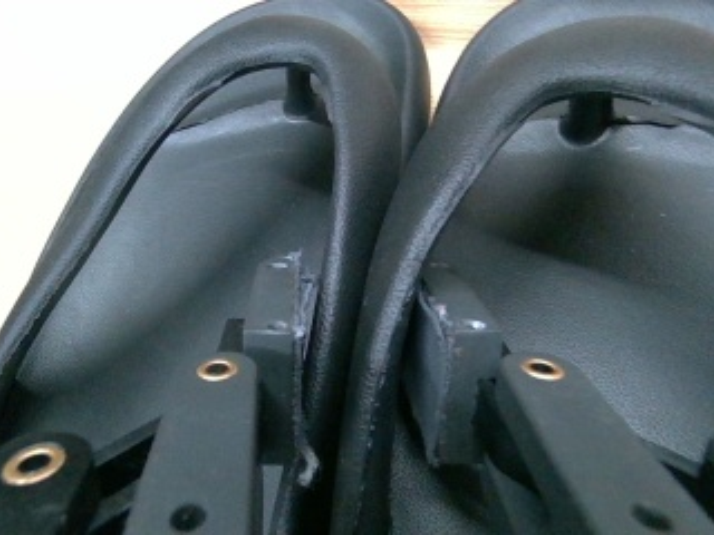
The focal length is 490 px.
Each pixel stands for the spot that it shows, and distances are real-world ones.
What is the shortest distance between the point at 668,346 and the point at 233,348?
3.40 inches

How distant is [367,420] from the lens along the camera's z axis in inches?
3.17

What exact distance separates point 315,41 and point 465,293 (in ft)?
0.205

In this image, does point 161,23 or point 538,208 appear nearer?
point 538,208

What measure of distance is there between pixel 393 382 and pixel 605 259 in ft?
0.217

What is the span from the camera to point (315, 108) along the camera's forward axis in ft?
0.594

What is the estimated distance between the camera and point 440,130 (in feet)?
0.284

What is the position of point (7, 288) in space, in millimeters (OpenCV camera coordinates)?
(-150, 9, 194)

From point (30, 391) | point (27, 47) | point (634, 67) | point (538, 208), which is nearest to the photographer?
point (634, 67)

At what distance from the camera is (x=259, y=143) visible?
0.609 feet

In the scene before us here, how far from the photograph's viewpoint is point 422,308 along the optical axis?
8.6cm

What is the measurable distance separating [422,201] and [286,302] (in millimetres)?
29

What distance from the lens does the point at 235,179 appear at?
182 mm

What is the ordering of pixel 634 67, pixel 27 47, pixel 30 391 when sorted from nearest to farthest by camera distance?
pixel 634 67 → pixel 30 391 → pixel 27 47

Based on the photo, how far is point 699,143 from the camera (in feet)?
0.404

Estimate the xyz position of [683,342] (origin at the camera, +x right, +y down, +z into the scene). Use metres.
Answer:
(0.070, 0.016, 0.111)

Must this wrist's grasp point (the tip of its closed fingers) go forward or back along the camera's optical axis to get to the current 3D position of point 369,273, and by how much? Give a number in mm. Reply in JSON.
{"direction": "back", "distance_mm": 23}

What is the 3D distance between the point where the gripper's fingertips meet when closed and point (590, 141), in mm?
79

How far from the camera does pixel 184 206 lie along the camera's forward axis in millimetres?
181

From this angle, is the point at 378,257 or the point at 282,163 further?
the point at 282,163

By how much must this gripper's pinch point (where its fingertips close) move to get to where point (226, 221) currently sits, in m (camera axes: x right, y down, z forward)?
(-0.046, -0.023, 0.062)

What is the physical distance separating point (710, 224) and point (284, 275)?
0.290 ft

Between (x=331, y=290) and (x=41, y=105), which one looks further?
(x=41, y=105)

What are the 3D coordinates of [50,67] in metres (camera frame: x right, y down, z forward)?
(-0.182, -0.119, 0.270)

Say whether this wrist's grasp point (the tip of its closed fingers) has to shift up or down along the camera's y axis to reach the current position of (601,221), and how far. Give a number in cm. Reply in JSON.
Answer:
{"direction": "up", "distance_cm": 1.8}

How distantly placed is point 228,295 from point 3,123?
20.6 cm

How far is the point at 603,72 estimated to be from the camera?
0.256ft
